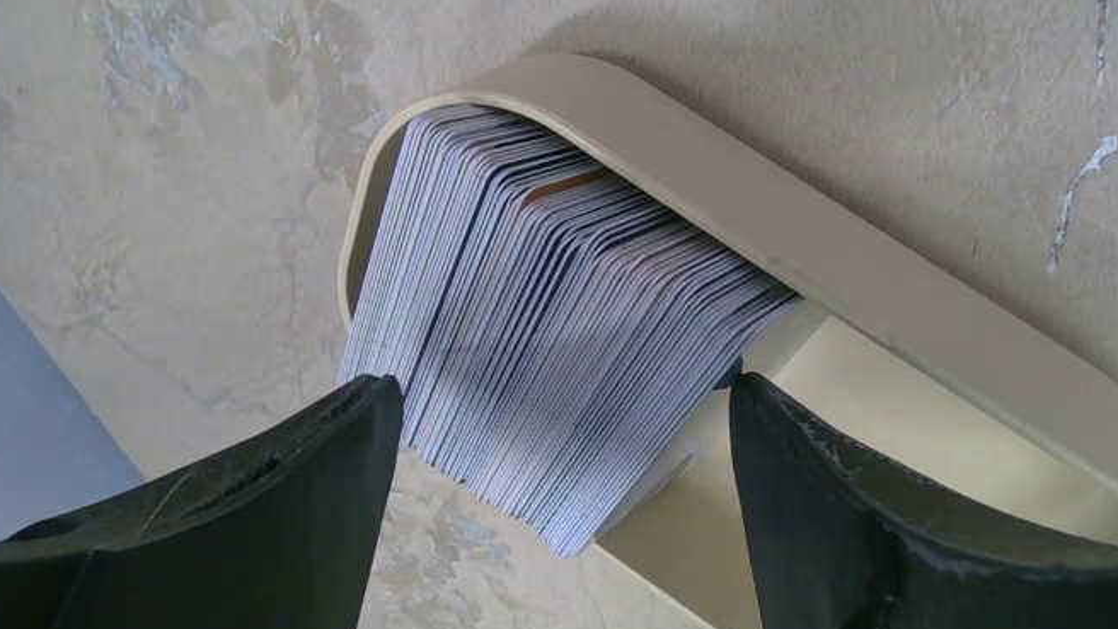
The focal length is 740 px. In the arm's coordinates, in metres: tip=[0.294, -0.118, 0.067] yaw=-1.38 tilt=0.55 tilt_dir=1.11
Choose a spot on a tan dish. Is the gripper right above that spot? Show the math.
Tan dish: at (1013, 394)
Spot straight below the gripper: (562, 390)
Offset right in the picture ≈ 0.079 m
Offset up in the picture ≈ 0.013 m
Picture right, in the arm's axes = (cos(yaw), sin(yaw)) = (cos(-1.38), sin(-1.38)) = (0.190, -0.982)
Picture up, in the arm's axes = (-sin(yaw), cos(yaw)) = (0.982, 0.190)
Move = offset right × picture right + offset up × picture up = 0.079 × (0.190, -0.982) + 0.013 × (0.982, 0.190) = (0.028, -0.075) m
Goal = tip + move = (0.294, -0.118) + (0.028, -0.075) = (0.322, -0.193) m
Distance to move = √(0.028² + (-0.075)²) = 0.080 m
Lined up (within 0.02 m)? 0.080 ≥ 0.02, so no
